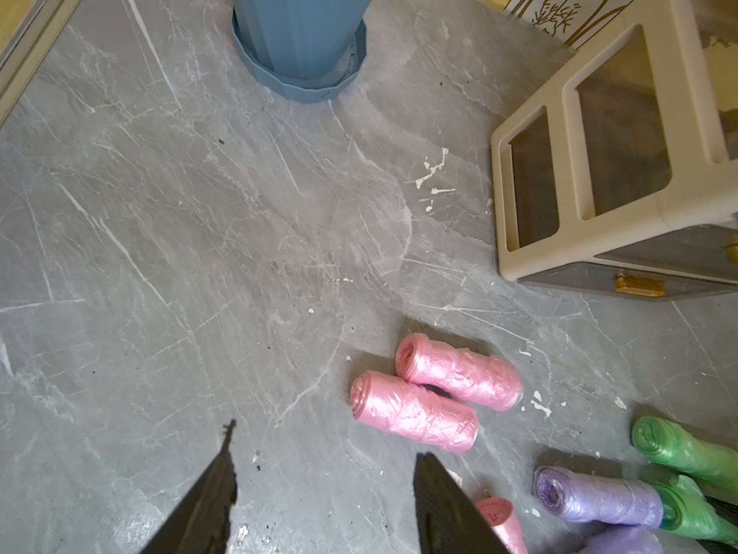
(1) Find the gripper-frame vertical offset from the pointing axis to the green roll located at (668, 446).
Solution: 173 mm down
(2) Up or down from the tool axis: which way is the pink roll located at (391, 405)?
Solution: down
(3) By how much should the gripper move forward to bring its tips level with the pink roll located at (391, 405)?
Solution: ~122 mm
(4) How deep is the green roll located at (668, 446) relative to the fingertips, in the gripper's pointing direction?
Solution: ~145 mm
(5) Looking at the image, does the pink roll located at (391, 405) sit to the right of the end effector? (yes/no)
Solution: yes
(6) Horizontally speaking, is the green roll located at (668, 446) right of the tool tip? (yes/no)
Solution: yes
